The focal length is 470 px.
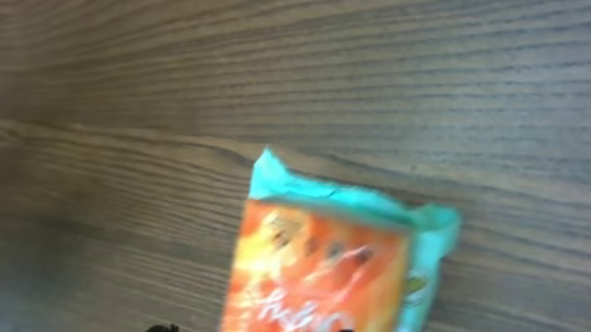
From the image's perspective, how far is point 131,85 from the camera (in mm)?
327

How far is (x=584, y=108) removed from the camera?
0.242 m

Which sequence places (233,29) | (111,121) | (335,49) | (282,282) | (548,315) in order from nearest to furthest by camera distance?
(282,282), (548,315), (335,49), (233,29), (111,121)

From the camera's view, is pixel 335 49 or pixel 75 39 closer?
pixel 335 49

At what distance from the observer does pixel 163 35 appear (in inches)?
12.67

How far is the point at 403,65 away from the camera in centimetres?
27.0

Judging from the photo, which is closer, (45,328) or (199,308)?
(199,308)

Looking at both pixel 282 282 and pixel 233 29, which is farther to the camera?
pixel 233 29

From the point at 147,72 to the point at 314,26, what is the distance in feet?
0.402

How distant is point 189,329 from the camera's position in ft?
0.980

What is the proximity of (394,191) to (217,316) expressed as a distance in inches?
5.34

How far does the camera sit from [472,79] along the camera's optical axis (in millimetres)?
259

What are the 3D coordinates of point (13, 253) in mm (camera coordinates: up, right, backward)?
(-70, -225, -351)

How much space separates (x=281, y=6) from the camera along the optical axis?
296 mm

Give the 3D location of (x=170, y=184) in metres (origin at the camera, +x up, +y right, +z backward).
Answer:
(-0.013, -0.085, -0.311)

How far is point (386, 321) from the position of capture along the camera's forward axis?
139 millimetres

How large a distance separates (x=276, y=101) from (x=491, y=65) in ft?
0.396

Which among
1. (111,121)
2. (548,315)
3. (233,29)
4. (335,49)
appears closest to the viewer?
(548,315)

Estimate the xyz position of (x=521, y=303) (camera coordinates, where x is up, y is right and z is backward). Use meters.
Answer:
(-0.070, 0.114, -0.243)

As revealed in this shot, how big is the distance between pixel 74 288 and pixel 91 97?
143 millimetres

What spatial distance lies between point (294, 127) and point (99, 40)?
169 mm

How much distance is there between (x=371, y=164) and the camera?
271 mm

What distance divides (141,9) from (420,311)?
281 mm
